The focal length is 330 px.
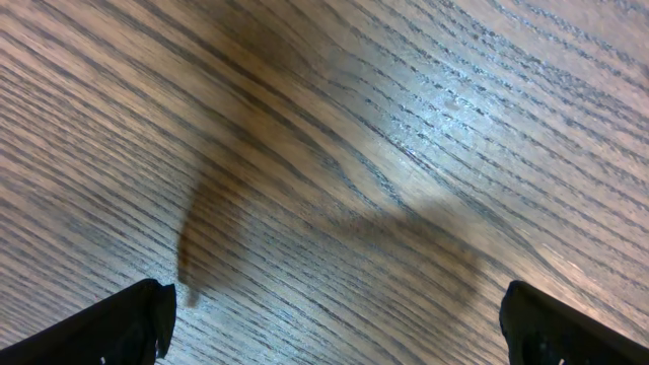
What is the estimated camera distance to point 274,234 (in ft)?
0.341

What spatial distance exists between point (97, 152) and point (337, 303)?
0.088 m

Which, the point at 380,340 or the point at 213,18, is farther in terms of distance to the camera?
the point at 380,340

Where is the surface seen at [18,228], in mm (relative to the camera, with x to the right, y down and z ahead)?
(-96, 14, 102)

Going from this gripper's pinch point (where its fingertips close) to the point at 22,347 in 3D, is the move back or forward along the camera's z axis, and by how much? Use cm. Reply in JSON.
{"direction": "back", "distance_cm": 3.7}

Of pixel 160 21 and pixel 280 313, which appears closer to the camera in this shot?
pixel 160 21

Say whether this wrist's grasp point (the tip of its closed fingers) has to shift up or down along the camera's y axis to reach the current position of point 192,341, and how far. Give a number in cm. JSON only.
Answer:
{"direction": "down", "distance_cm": 2.0}

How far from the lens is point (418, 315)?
11.2 centimetres

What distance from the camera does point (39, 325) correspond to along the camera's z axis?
11.0 cm

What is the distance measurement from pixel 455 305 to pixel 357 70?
0.083 metres

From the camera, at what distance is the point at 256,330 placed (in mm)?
112

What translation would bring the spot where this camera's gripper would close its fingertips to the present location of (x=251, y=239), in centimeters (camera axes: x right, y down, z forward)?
(-2.2, -1.6, 0.9)

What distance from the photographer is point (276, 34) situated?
91 mm

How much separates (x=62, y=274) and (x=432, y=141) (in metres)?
0.125

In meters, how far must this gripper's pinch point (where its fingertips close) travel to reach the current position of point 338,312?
0.019

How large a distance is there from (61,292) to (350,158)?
104mm

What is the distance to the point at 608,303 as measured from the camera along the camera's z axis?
11.2 cm

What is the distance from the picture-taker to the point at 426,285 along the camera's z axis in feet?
0.358

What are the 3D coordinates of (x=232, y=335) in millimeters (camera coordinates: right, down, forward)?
(-32, 52, 112)

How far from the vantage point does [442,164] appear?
0.328 feet

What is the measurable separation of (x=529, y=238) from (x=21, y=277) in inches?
6.50

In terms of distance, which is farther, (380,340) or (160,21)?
(380,340)

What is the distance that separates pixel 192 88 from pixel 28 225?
68 millimetres

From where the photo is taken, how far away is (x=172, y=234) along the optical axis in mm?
103

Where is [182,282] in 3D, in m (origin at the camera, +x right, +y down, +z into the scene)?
(-0.047, 0.032, 0.107)
